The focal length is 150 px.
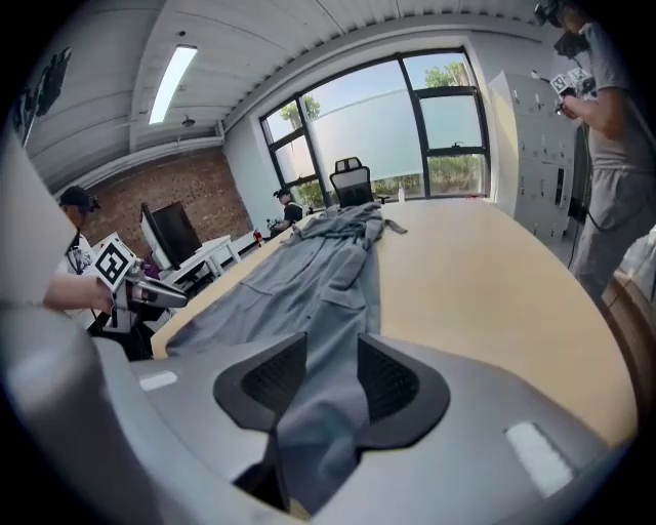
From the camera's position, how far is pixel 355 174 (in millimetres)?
1787

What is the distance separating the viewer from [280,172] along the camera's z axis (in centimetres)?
272.0

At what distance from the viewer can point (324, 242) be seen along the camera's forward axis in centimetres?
51.4

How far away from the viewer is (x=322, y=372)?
0.553 feet

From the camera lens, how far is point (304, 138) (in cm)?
220.1

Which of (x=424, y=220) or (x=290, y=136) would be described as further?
(x=290, y=136)

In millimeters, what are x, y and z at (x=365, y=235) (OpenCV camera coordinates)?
(87, -66, 410)

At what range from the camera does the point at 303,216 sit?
2130 millimetres

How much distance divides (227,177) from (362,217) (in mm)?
3675

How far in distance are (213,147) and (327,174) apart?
2.614 metres

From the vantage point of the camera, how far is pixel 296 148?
2.354m

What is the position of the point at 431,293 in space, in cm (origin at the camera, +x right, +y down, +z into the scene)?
(16.7, 5.9, 23.5)

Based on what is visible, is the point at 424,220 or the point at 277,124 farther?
the point at 277,124

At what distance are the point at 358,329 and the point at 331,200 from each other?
275.6 cm

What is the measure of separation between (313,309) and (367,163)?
2.466 meters

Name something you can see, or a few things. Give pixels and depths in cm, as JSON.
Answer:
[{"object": "chair", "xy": [351, 184], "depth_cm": 182.7}]

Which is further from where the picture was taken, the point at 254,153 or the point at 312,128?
the point at 254,153

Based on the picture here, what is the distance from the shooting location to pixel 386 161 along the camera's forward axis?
1.966 metres
